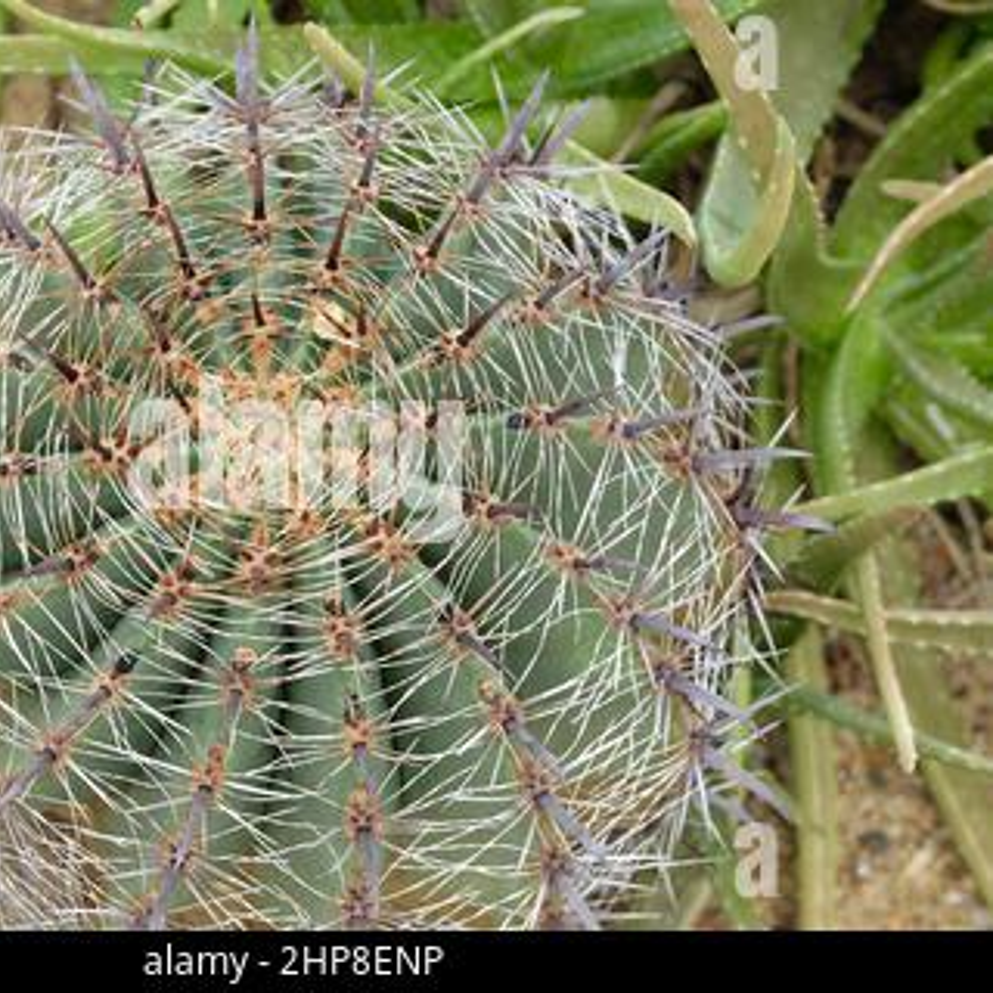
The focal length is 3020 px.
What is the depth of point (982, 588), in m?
1.143
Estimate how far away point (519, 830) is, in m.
0.877
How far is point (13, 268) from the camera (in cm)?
88.6
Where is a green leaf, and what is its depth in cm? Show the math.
Location: (842, 479)
Edge pixels: (848, 330), (901, 768)
Apparent span = √((901 − 848)² + (768 − 330)²) = 441 px
Actual span ≈ 15.3 cm
Distance from the camera = focal length × actual span ÷ apparent span = 3020 × 15.3 ÷ 441 = 104.8 cm
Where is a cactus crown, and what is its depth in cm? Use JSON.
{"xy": [302, 600], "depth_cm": 83.7}
